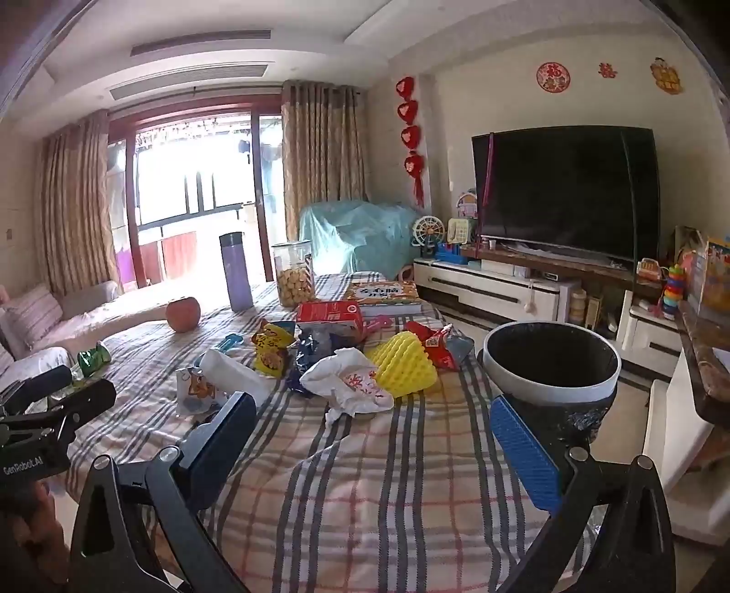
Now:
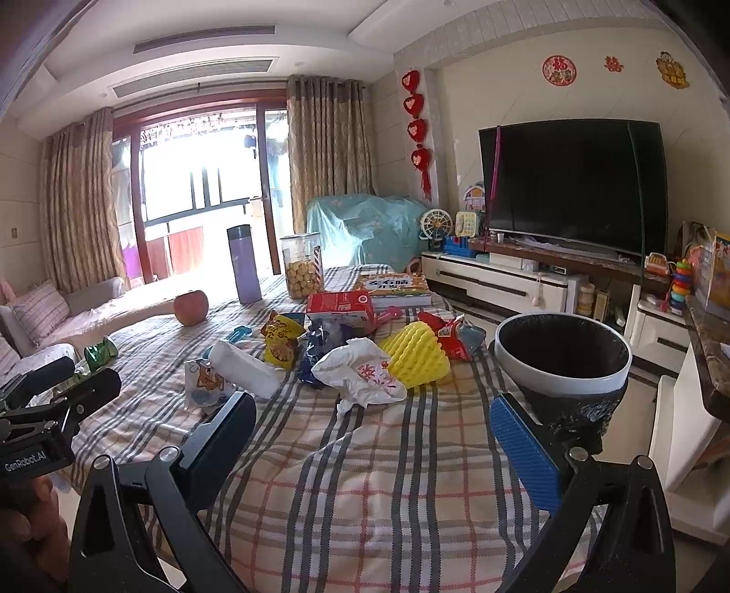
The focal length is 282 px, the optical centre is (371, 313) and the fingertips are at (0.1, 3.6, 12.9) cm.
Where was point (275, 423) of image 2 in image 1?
[265, 432]
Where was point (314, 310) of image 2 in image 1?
[303, 319]
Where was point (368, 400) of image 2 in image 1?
[355, 409]
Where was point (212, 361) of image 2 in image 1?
[203, 369]
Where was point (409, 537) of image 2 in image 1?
[396, 544]
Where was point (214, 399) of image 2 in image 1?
[206, 407]
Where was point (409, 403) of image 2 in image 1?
[396, 412]
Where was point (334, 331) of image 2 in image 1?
[323, 340]
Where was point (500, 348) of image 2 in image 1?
[488, 357]
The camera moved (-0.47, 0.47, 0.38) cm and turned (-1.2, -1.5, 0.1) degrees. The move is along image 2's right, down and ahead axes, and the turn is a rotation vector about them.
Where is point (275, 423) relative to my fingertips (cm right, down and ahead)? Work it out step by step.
In image 1: (265, 432)
Lens distortion: too large to triangulate
Depth by eye ≈ 26.1 cm
Right of the camera ≈ -9.8 cm
Down from the camera ≈ 11.3 cm
From the fingertips = (right, down, depth) - fingertips = (-9.8, 11.3, 26.1) - (0.1, 3.6, 12.9) = (-9.9, 7.7, 13.2) cm
Between the fingers? no
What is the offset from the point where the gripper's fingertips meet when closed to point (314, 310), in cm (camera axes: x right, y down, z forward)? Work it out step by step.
In image 1: (303, 319)
Lens distortion: small
Corrected for the turn = (303, 319) rotated by (1.2, 1.5, -0.1) degrees = (311, 313)
Shift in x = 311 - 314 = -3 px, too small to triangulate
Depth by eye ≈ 36.4 cm
Right of the camera = (x - centre x) * depth / focal length = (314 - 371) * 36.4 / 282 = -7.4 cm
Down from the camera = (y - centre y) * depth / focal length = (310 - 313) * 36.4 / 282 = -0.4 cm
From the fingertips = (right, down, depth) - fingertips = (-7.4, -0.4, 36.4) - (0.1, 3.6, 12.9) = (-7.5, -4.0, 23.5) cm
Between the fingers? no
